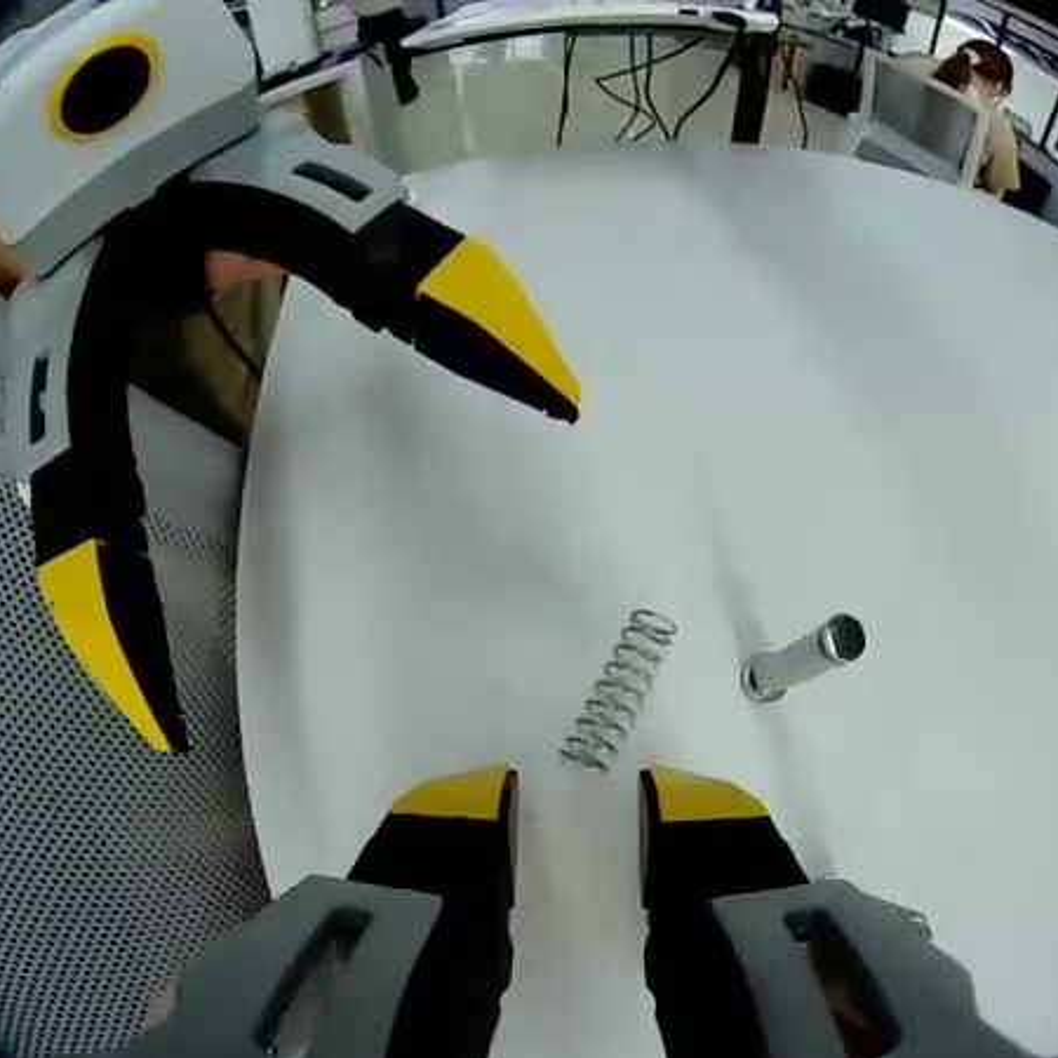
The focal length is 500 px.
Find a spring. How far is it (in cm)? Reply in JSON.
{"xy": [621, 690], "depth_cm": 15.0}
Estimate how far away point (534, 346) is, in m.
0.109
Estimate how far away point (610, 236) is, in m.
0.254
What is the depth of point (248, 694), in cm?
15.3
